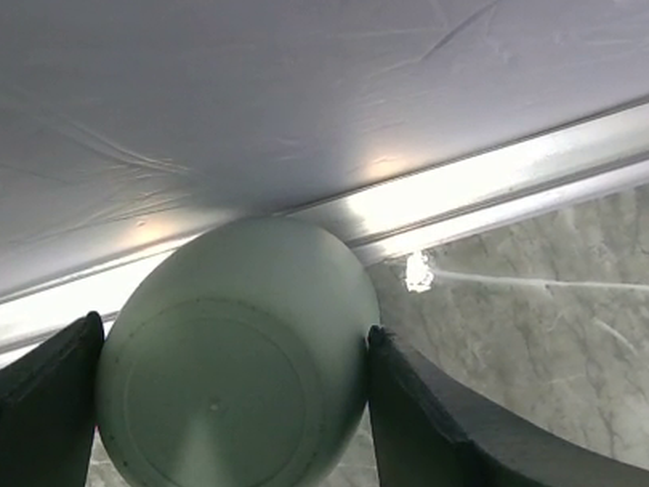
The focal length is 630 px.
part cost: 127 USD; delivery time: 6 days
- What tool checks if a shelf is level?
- A spirit level.
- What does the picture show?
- A gripper's dark fingers hold a pale green, rounded object near a shiny strip and a marble-patterned surface.
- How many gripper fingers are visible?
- Two gripper fingers are visible.
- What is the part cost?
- The part cost is 127 USD.
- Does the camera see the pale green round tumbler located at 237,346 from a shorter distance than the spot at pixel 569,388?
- yep
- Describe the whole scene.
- A pale green, rounded object is held between two dark gripper fingers. Behind it are a smooth greyish-purple surface and a shiny metallic strip running diagonally. On the right is a grey, marble-patterned surface with light veins.
